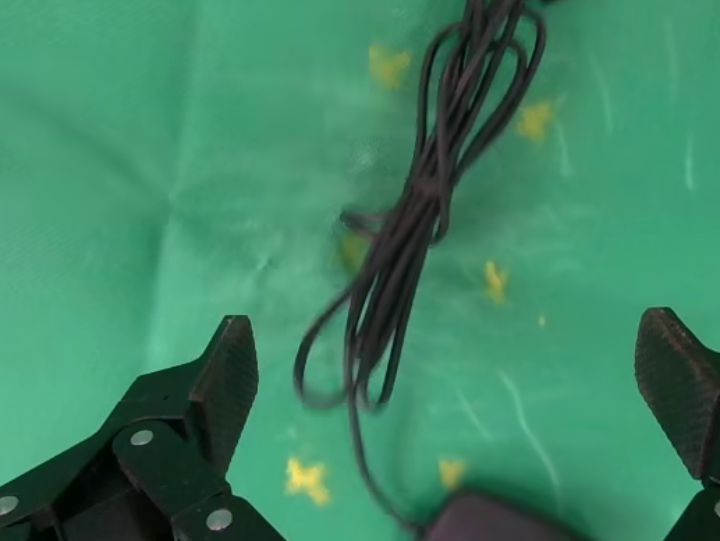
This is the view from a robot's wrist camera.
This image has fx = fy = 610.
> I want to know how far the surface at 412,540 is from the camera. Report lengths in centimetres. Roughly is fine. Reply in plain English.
The range from the camera to the surface at 412,540 is 22 cm.
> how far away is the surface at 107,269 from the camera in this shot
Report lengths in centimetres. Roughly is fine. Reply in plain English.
The surface at 107,269 sits 20 cm from the camera.
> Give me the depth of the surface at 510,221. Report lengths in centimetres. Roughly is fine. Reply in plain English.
From where the picture was taken, the surface at 510,221 is about 19 cm away.
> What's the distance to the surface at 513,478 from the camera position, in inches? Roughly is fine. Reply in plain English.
The camera is separated from the surface at 513,478 by 8 in.
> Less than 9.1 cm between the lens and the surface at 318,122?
no
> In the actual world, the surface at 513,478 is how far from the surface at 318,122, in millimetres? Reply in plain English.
The direct distance between the surface at 513,478 and the surface at 318,122 works out to 138 mm.
